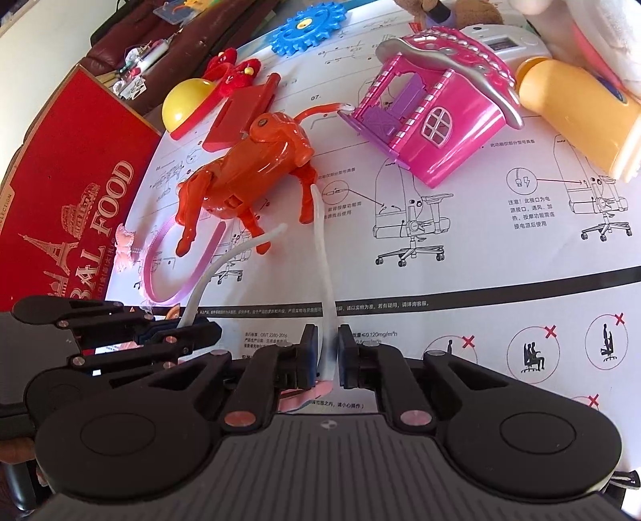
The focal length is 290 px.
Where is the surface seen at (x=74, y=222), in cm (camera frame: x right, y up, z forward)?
(-35.9, 5.3, 30.6)

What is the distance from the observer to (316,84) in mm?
287

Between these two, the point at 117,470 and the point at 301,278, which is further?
the point at 301,278

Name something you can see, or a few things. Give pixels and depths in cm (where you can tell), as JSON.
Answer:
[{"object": "red box", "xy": [68, 209]}, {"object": "orange toy horse", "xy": [248, 176], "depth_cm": 21.0}, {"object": "pink toy house", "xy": [436, 120], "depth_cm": 15.9}]

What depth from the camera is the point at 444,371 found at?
0.075 metres

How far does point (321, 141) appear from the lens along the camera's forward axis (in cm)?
24.6

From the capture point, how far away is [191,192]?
20.4 cm

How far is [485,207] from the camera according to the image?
0.165m

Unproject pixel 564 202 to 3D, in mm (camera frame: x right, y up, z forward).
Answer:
(146, 35, 141)

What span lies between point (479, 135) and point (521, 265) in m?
0.081

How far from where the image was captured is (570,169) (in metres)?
0.144

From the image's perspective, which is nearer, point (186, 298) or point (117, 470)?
point (117, 470)

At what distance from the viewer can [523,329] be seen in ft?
0.433

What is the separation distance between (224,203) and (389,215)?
124 millimetres

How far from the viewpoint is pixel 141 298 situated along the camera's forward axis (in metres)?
0.285

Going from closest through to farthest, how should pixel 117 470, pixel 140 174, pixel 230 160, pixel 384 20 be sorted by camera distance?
1. pixel 117 470
2. pixel 230 160
3. pixel 384 20
4. pixel 140 174

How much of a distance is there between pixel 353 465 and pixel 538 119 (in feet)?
0.791

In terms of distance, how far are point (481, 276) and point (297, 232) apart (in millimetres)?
132
